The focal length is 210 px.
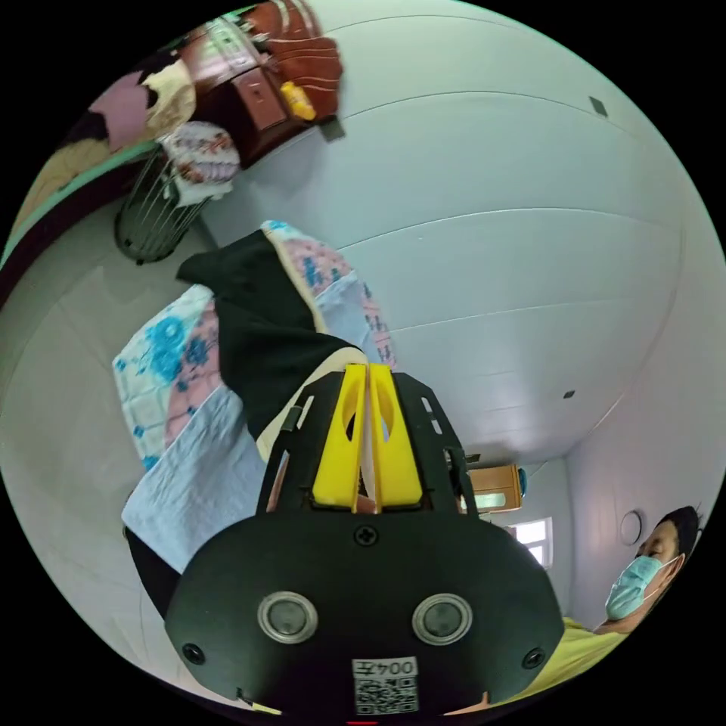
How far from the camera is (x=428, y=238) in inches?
41.94

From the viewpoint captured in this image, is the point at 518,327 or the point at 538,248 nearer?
the point at 538,248

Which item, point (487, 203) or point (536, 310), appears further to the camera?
point (536, 310)

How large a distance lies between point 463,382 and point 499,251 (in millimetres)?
1273

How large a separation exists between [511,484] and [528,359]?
2.794 metres

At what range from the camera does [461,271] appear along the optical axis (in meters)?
1.176

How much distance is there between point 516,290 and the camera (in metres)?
1.172

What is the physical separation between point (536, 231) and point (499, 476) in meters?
3.870

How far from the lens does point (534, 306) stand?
1.222m

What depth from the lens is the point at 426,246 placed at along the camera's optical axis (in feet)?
3.617

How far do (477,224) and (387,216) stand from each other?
512 millimetres

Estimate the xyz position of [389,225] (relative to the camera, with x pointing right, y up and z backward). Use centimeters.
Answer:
(13.2, 82.1, -104.8)

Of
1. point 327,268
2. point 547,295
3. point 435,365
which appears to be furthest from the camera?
point 435,365

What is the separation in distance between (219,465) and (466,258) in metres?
1.462

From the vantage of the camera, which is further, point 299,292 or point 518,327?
point 518,327

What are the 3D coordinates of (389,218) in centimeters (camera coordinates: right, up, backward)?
(12.6, 84.9, -101.9)

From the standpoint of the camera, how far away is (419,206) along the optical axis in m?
0.934

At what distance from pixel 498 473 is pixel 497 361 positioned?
279.7cm

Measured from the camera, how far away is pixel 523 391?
1932 mm

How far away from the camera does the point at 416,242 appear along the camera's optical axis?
1098 mm

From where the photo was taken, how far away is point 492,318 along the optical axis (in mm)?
1380

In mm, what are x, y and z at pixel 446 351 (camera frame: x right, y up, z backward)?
(668, 157, -1704)

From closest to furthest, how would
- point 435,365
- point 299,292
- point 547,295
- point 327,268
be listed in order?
1. point 299,292
2. point 327,268
3. point 547,295
4. point 435,365
